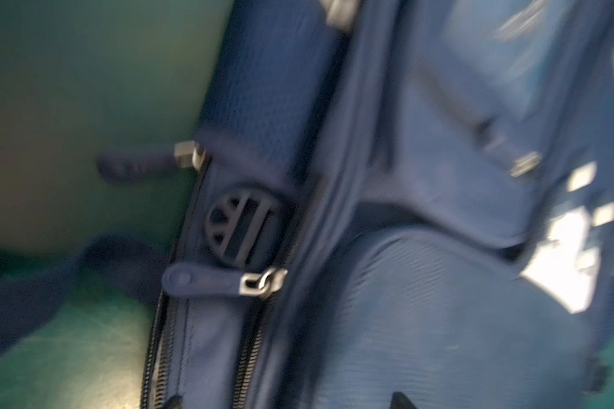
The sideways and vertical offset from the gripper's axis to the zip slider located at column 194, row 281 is 3.4 centimeters left and 2.5 centimeters up.
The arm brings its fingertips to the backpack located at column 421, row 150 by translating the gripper 5.5 centimeters right, 6.1 centimeters up and 5.7 centimeters forward.
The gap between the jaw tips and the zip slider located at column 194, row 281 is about 4.7 centimeters.
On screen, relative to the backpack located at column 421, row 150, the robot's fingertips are lower.
